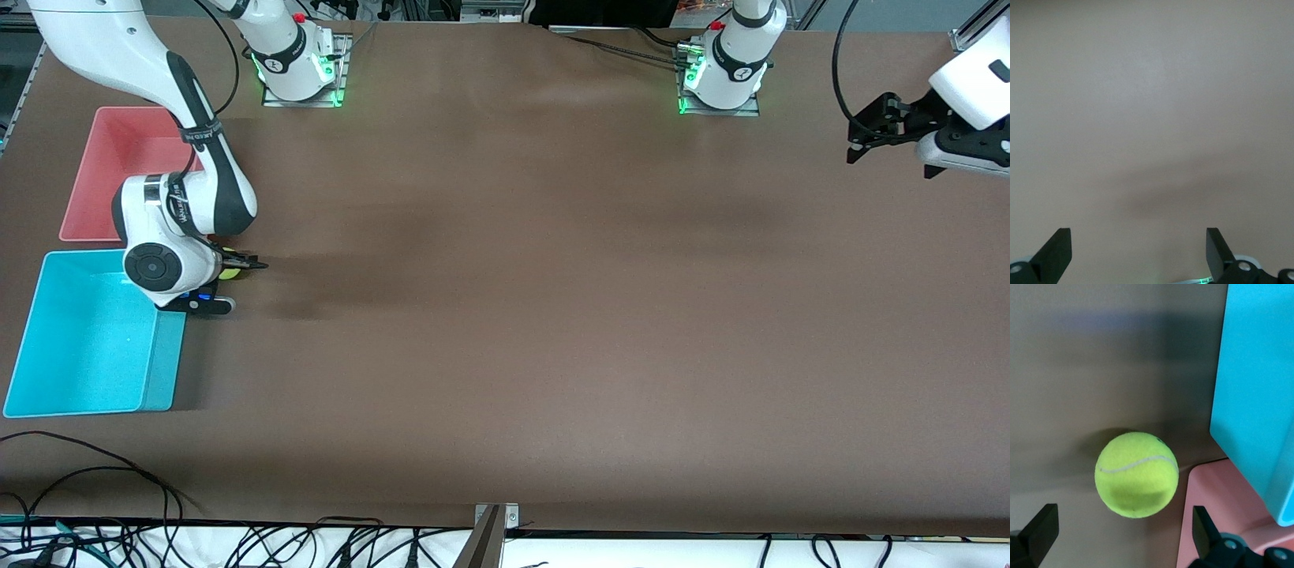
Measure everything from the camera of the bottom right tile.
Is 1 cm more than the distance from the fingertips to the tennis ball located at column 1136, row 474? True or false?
False
